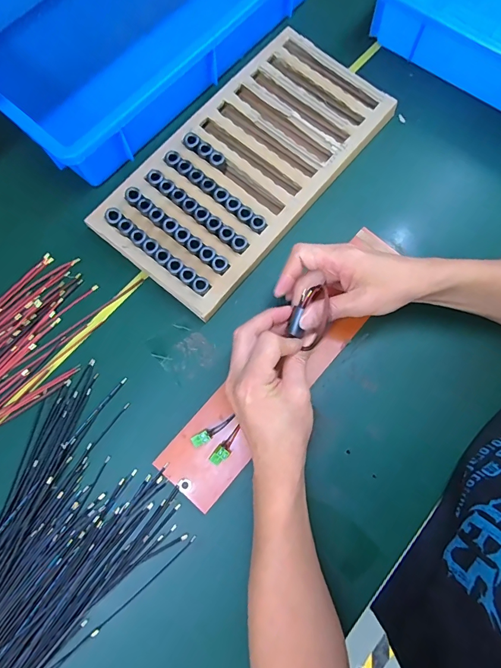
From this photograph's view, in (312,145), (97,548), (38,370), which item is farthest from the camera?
(312,145)

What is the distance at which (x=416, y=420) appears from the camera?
41.1cm

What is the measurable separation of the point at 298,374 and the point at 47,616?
316mm

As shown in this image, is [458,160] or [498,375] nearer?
[498,375]

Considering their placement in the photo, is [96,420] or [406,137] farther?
[406,137]

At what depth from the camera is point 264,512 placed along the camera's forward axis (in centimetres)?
34.2

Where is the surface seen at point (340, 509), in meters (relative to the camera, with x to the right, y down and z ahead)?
(0.091, 0.176, 0.386)

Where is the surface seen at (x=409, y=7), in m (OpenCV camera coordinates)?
(0.184, -0.377, 0.428)

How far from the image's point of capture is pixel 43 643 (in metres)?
0.361

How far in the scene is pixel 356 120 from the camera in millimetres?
468

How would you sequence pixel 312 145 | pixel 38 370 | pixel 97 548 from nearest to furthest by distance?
pixel 97 548 < pixel 38 370 < pixel 312 145

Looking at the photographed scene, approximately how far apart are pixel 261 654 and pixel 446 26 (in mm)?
652

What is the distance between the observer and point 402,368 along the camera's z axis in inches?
16.53

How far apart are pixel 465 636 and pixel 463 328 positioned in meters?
0.276

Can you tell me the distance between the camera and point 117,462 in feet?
1.316

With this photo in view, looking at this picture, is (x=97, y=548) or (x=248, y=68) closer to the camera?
(x=97, y=548)

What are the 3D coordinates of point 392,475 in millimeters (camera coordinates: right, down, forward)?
(149, 149, 400)

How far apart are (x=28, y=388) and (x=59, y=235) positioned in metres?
0.174

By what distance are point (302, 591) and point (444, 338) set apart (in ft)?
0.941

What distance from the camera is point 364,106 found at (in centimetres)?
46.1

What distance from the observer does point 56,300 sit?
43.5 centimetres

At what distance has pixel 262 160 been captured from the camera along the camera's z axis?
1.478ft

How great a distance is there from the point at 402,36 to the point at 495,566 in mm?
575
